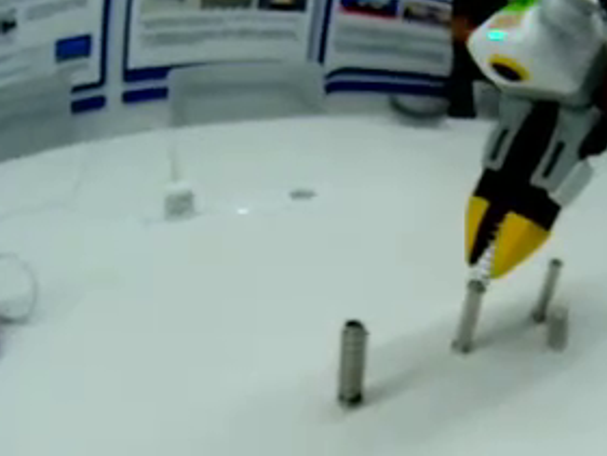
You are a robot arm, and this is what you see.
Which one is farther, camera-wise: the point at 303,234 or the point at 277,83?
point at 277,83
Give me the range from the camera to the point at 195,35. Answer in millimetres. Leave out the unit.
2012
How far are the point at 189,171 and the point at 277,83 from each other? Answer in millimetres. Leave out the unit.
548
